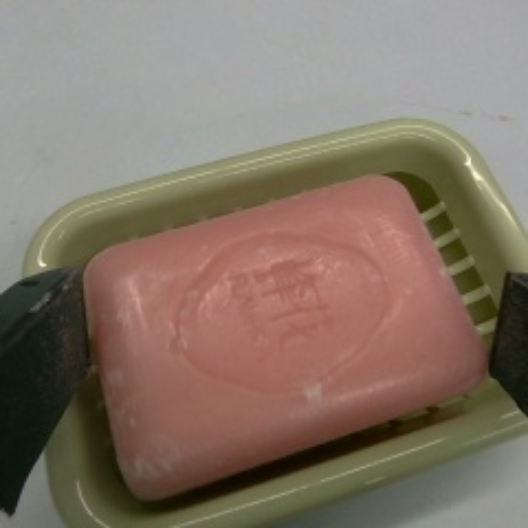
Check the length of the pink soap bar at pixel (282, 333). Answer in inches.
2.9
